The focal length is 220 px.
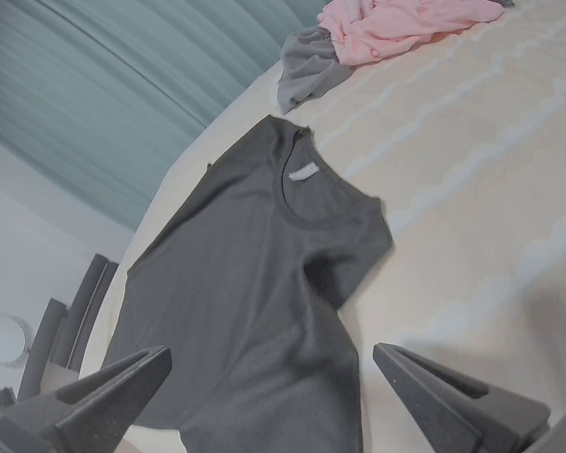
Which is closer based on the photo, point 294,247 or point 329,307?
point 329,307

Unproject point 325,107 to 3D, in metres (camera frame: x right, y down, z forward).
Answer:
(0.066, -0.180, 0.315)

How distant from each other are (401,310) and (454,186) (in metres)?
0.091

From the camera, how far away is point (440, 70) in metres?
0.194

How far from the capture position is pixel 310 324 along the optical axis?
0.134 meters

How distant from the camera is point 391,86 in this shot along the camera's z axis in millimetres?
237

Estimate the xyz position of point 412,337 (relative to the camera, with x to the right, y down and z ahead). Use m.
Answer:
(0.071, 0.058, 0.102)

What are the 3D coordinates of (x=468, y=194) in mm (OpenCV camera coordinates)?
(120, -22, 121)

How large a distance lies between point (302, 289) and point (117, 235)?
285.5cm

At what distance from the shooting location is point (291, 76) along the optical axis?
14.56 inches

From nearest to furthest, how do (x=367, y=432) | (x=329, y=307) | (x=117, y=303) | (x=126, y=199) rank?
(x=367, y=432), (x=329, y=307), (x=117, y=303), (x=126, y=199)

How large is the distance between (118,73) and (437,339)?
203.7cm

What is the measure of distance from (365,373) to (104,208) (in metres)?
2.939

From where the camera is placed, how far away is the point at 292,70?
360mm

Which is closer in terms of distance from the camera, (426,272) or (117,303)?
(426,272)

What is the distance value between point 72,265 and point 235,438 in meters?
2.650

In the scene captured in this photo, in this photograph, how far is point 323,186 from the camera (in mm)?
213

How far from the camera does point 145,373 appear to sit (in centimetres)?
6.4

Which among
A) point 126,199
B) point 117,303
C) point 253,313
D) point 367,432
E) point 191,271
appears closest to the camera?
point 367,432

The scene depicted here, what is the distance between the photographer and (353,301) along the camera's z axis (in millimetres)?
138

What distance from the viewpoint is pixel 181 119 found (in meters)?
1.503

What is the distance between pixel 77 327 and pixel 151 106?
2.029 metres

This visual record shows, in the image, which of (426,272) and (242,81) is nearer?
(426,272)
